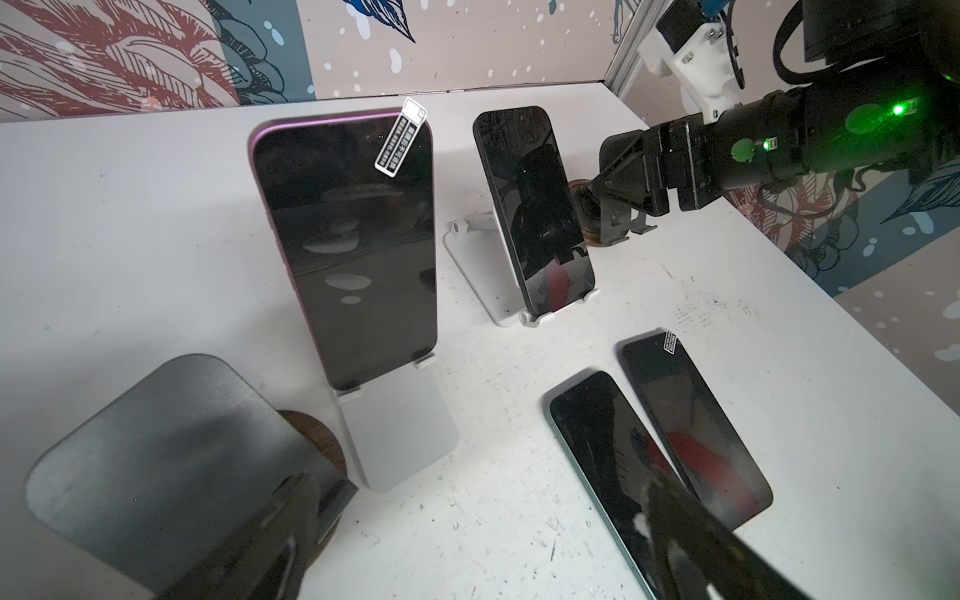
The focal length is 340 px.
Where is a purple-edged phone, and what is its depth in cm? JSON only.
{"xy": [351, 217], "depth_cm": 14.9}
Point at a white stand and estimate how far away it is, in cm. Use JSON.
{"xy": [405, 434], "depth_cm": 23.3}
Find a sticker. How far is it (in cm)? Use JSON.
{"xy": [411, 117], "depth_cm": 13.9}
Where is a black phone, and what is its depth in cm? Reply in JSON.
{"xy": [538, 221], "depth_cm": 26.3}
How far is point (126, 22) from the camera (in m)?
0.325
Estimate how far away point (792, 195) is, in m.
0.507
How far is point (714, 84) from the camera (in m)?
0.263
